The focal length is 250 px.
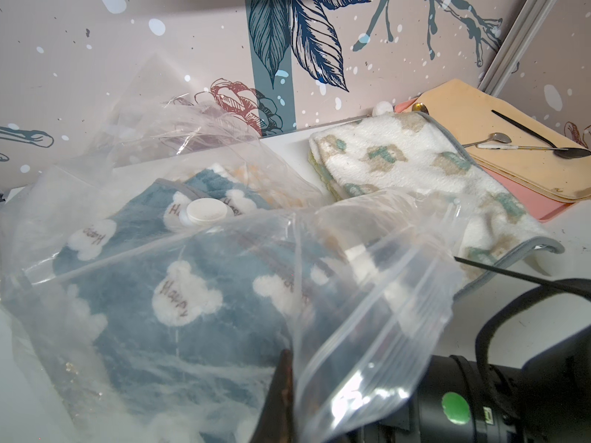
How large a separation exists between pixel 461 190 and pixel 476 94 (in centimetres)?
41.7

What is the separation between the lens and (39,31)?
36.1 cm

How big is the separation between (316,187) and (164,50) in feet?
1.150

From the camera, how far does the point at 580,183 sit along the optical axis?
47.8cm

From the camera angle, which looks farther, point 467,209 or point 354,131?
point 354,131

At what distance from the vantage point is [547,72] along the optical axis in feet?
1.938

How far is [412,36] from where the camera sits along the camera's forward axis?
1.866 ft

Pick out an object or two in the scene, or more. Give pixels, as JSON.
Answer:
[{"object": "blue blanket", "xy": [156, 329]}]

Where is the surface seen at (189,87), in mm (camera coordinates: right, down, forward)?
(-208, -246, 482)

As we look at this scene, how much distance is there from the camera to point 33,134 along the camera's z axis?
44.5 cm

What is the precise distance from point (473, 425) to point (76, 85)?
641 mm

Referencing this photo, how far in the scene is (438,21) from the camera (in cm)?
56.4

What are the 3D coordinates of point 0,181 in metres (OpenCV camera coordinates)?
(-0.571, -0.073, 0.476)

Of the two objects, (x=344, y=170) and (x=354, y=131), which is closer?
(x=344, y=170)

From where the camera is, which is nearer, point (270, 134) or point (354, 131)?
point (354, 131)

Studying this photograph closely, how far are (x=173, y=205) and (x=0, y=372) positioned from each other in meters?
0.270

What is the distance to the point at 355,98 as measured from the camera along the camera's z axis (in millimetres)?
623

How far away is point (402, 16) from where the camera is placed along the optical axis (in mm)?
530
